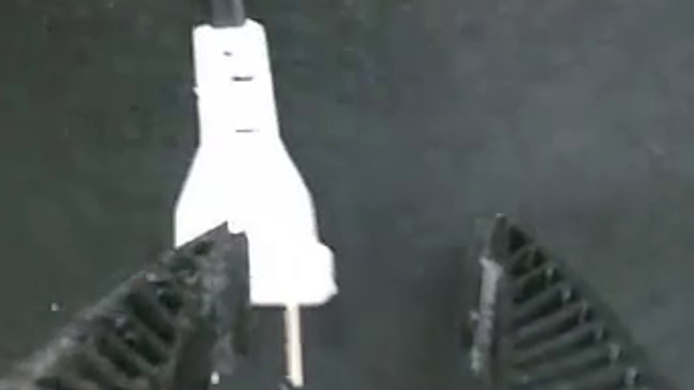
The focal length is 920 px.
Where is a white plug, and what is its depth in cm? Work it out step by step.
Position in the image: (246, 187)
Edges: (176, 227), (308, 187)
Span in the image = √((308 − 176)² + (227 − 187)²) = 138 px
Physical span ≈ 2.1 cm
Depth = focal length × physical span / span in the image = 920 × 2.1 / 138 = 14.0 cm
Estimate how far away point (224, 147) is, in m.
0.129
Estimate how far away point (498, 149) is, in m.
0.131
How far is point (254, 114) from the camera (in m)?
0.128
